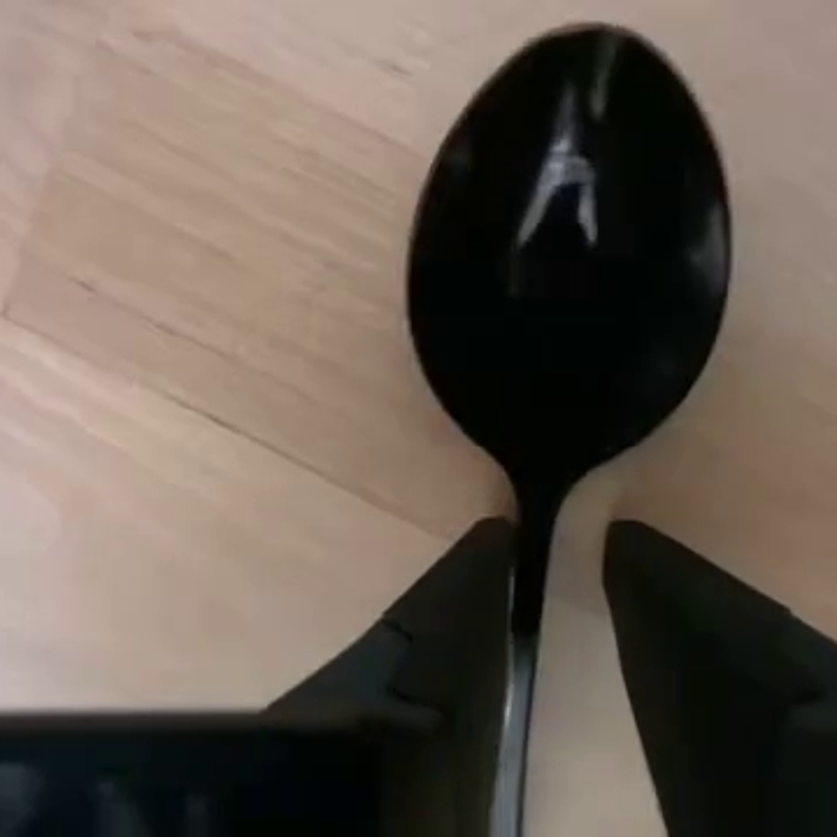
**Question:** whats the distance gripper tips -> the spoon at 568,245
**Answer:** 1.7 in

